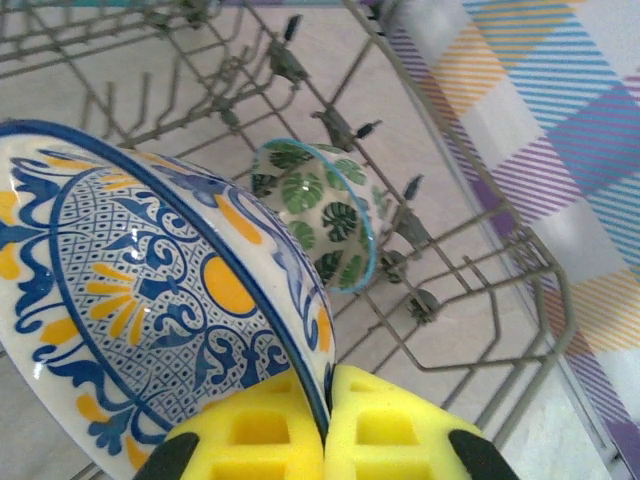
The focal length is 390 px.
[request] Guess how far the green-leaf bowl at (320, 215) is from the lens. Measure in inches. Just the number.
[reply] 13.2
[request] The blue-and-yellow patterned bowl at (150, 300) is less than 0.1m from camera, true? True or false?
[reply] false
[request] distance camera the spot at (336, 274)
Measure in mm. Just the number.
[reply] 314
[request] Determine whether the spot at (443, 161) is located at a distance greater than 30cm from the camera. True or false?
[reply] true
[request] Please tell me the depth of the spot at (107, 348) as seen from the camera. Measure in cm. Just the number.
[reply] 14.2
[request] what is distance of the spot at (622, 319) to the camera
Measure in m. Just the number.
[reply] 0.444
